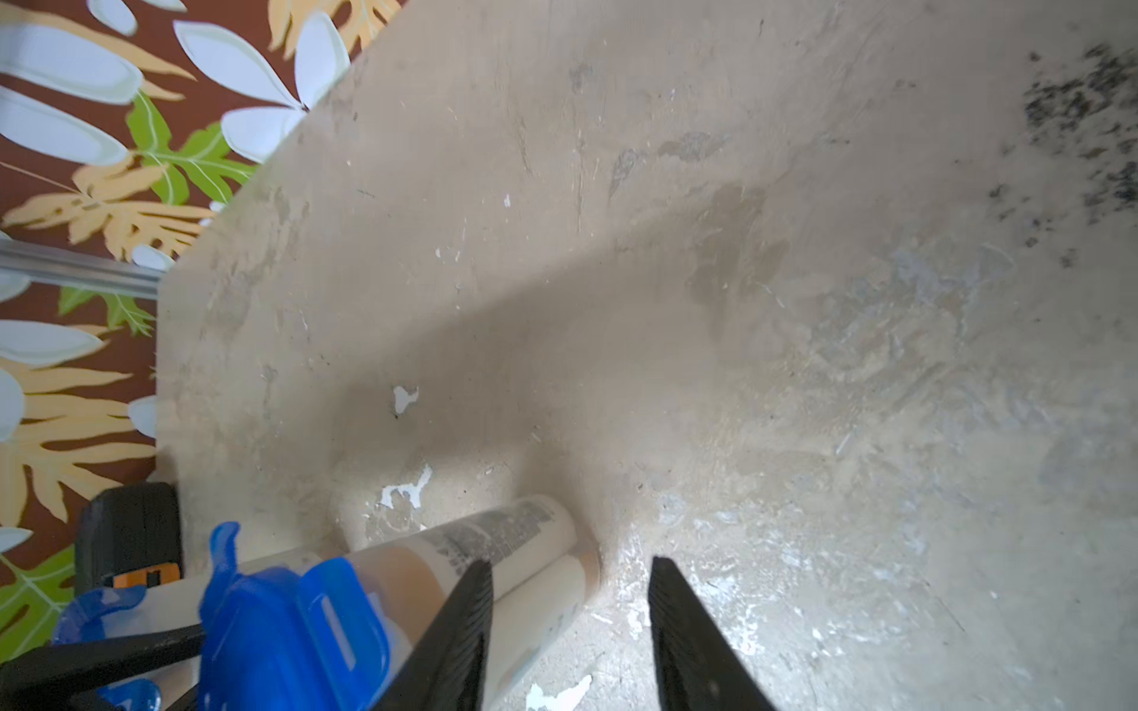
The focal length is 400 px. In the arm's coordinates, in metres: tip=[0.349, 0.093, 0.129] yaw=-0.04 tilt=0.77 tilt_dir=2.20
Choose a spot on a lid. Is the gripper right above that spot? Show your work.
Lid: pixel (294, 650)
Where the gripper would land: (695, 490)
Error right in the image ≈ -0.073 m
Error up in the image ≈ -0.025 m
Image right, in the arm's axes = (cos(yaw), sin(yaw)) = (cos(-0.04), sin(-0.04)) = (0.999, -0.040)
Image up, in the arm's axes = (-sin(yaw), cos(yaw)) = (0.040, 0.999)
Move = error right × image right + error up × image up = -0.073 × (0.999, -0.040) + (-0.025) × (0.040, 0.999) = (-0.074, -0.022) m
New position = tip + move = (0.349, 0.093) + (-0.074, -0.022) = (0.275, 0.071) m
Distance to move = √((-0.074)² + (-0.022)²) = 0.077 m
Lined up (within 0.02 m)? 0.077 ≥ 0.02, so no
